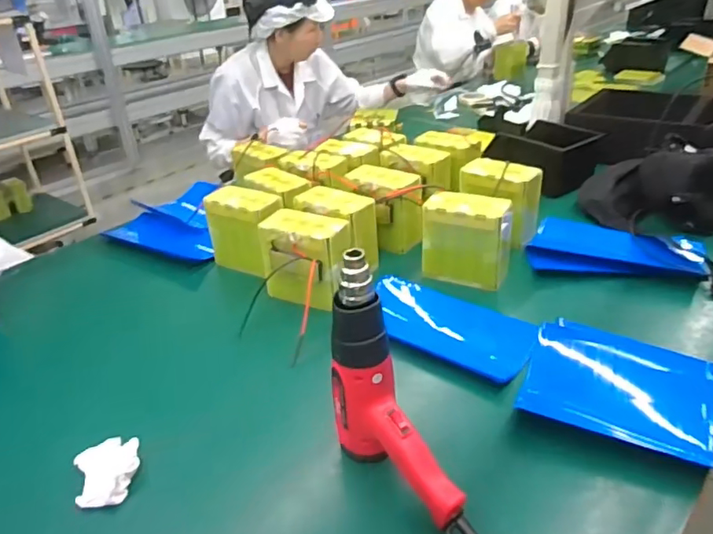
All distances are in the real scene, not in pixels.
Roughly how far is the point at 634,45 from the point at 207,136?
6.109ft

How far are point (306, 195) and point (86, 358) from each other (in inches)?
18.04

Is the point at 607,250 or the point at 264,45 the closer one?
the point at 607,250

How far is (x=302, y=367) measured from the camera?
2.749ft

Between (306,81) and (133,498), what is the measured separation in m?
1.426

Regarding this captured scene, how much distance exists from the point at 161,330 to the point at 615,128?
1.081 metres

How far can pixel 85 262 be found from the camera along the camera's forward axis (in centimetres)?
114.0

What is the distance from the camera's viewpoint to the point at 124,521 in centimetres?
66.4

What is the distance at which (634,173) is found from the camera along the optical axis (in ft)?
3.708

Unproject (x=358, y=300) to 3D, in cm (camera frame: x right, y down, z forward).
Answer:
(0.1, 3.5, 57.0)

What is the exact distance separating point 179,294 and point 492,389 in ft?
1.940

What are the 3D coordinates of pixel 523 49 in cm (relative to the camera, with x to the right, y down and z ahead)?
(65.1, -85.0, 216.5)

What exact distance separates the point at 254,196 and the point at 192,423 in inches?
17.38

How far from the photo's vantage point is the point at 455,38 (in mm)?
2122

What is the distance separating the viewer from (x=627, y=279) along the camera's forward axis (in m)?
0.979

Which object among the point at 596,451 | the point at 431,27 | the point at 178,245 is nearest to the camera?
the point at 596,451

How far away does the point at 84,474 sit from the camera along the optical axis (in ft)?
2.137

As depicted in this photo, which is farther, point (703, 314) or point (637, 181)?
point (637, 181)

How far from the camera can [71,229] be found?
8.614ft

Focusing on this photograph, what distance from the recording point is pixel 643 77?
218.5cm

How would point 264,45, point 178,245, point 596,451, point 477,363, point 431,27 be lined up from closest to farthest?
point 596,451 → point 477,363 → point 178,245 → point 264,45 → point 431,27

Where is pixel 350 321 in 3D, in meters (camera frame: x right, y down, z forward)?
(-0.007, 0.058, 0.588)

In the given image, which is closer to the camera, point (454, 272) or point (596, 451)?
point (596, 451)
